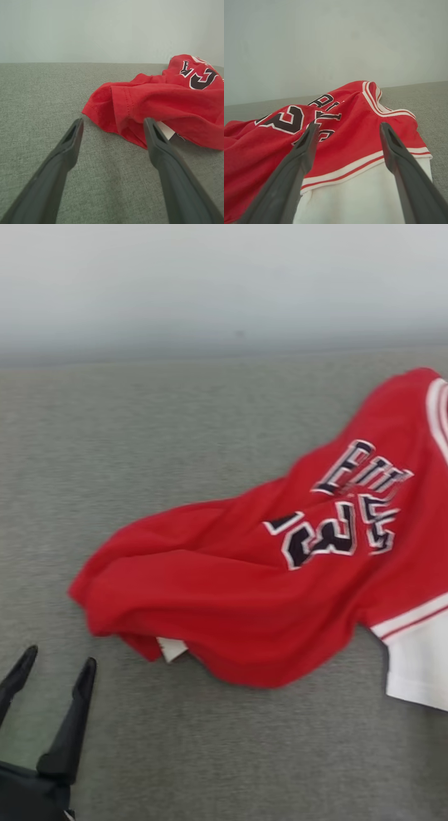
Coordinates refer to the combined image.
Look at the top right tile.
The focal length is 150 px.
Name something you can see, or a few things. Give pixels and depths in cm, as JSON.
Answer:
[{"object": "jersey", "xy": [249, 155], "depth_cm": 17.9}]

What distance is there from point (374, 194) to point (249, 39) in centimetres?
59.5

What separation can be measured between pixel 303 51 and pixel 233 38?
228 millimetres

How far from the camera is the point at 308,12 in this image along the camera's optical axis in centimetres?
47.3

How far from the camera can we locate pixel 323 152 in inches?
7.78

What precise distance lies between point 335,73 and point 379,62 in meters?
0.154

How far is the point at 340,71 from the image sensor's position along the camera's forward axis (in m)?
0.534

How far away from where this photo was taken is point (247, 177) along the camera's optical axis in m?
0.176

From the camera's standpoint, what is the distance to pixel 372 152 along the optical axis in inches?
7.08

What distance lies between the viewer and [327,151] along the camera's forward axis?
7.82 inches

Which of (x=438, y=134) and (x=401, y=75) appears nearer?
(x=438, y=134)

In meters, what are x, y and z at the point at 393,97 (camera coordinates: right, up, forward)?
(0.129, 0.033, 0.335)

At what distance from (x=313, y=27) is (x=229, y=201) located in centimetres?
47.7

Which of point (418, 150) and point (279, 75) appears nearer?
point (418, 150)

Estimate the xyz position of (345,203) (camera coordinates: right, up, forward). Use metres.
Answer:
(0.010, -0.089, 0.142)

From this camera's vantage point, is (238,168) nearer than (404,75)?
Yes

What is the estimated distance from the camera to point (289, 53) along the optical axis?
53.8cm

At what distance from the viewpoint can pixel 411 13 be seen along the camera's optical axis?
42.1 centimetres
